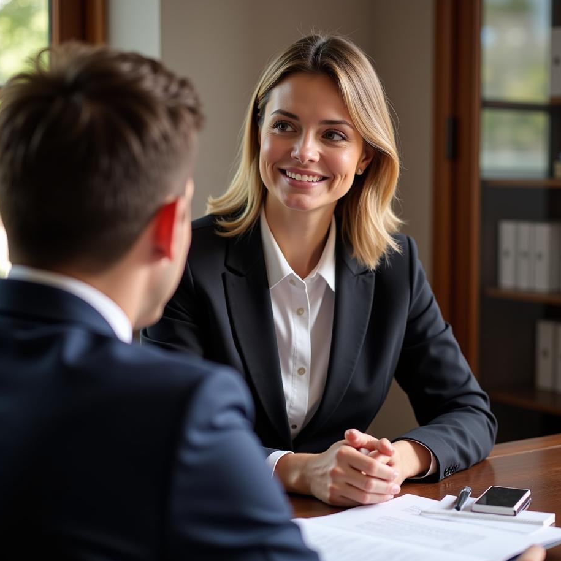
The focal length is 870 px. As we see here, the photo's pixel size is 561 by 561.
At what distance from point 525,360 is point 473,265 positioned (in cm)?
41

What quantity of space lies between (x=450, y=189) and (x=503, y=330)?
0.58m

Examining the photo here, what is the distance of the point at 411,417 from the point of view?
11.5ft

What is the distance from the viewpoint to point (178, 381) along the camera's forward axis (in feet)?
2.58

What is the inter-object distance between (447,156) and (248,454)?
8.85ft

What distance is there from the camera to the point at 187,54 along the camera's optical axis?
3.01 meters

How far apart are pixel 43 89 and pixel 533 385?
109 inches

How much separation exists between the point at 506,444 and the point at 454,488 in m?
0.36

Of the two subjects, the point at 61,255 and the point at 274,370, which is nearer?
the point at 61,255

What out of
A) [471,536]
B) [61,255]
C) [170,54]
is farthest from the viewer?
[170,54]

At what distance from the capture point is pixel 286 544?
80cm

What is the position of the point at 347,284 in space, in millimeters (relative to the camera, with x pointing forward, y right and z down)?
(1916, 146, 9)

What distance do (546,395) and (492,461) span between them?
1.64 m

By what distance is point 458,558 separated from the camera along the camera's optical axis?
1.10 meters

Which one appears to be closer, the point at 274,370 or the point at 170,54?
the point at 274,370

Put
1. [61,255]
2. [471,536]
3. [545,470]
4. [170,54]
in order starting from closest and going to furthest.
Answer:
1. [61,255]
2. [471,536]
3. [545,470]
4. [170,54]

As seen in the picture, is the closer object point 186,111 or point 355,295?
point 186,111

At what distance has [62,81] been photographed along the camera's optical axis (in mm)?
856

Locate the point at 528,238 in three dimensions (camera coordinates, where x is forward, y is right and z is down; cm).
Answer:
(322, 92, -15)

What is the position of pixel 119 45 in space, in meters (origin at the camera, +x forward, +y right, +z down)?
(3.09, -0.56, -0.83)

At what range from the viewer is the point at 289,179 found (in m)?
1.90

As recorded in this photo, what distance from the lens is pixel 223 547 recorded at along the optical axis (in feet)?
2.49

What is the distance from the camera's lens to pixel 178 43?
297 cm
